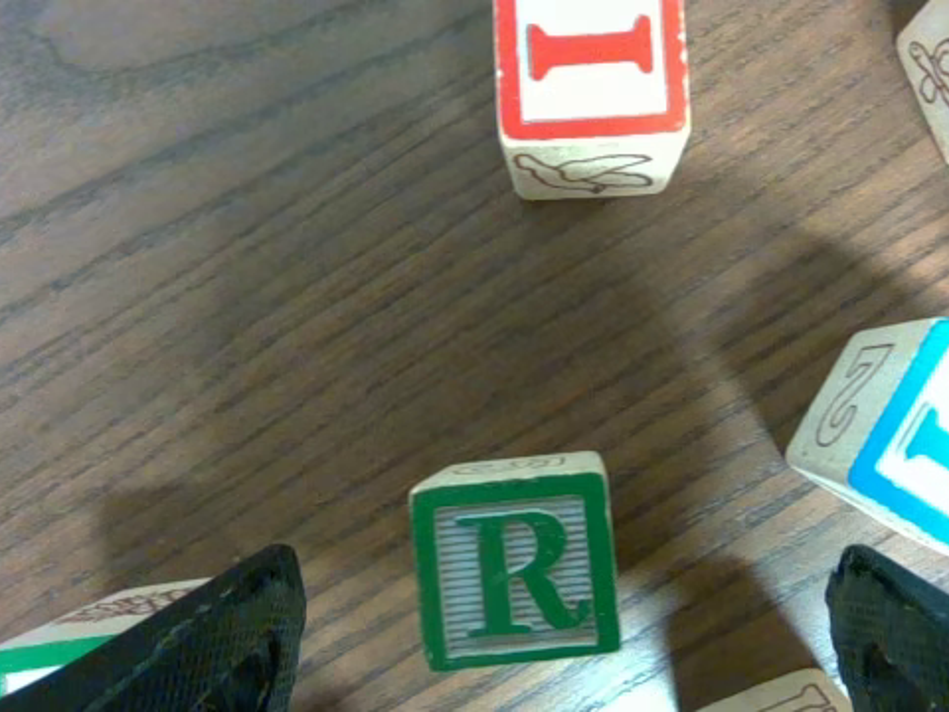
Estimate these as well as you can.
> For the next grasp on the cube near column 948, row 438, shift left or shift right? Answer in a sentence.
In this image, the cube near column 948, row 438 sits on the gripper's right.
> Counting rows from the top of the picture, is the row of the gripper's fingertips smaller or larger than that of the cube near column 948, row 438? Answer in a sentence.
The row number is larger for the gripper's fingertips.
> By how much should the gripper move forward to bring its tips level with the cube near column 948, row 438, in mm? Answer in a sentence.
The forward offset of the cube near column 948, row 438 from the gripper's fingertips along the approach axis is 9 mm.
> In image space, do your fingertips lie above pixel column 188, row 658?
Yes.
